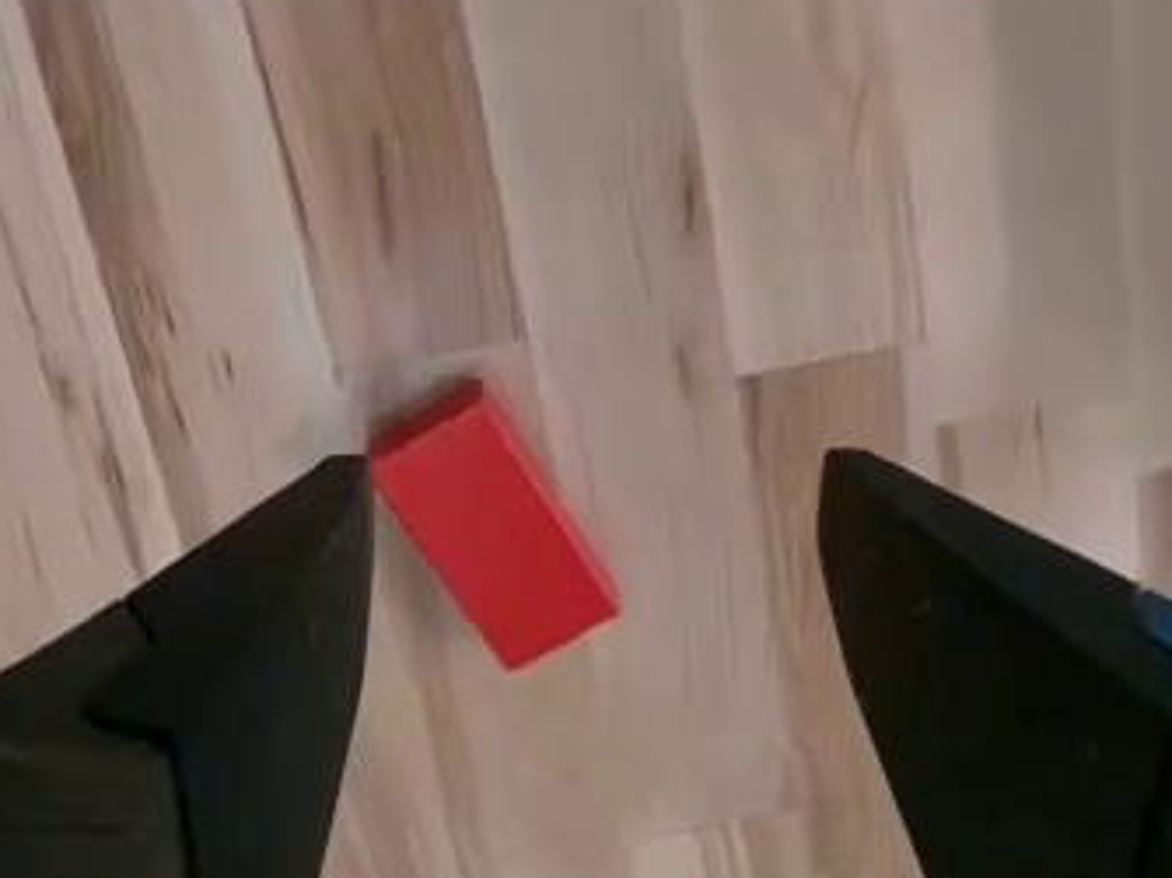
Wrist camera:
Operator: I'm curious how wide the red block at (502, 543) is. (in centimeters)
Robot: around 3.1 centimeters
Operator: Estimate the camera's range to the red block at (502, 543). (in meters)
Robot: around 0.248 meters
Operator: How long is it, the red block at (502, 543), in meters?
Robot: around 0.062 meters
